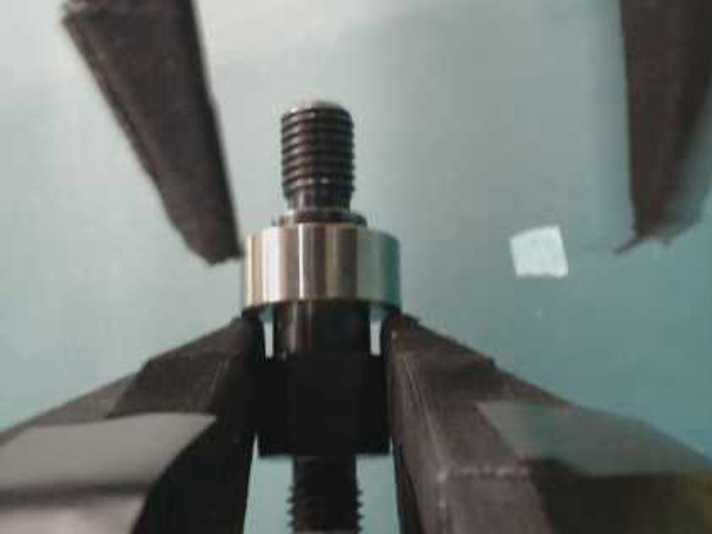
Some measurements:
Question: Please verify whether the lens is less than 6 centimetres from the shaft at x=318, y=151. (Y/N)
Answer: N

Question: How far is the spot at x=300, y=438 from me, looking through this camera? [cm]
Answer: Roughly 14.9 centimetres from the viewpoint.

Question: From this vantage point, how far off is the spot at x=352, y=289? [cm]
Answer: Looks like 15.4 centimetres.

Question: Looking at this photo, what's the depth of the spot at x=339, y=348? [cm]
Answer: Estimated at 15.2 centimetres.

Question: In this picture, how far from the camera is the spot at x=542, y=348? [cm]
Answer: I'd estimate 20.7 centimetres.

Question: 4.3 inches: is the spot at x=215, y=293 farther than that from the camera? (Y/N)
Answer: Y

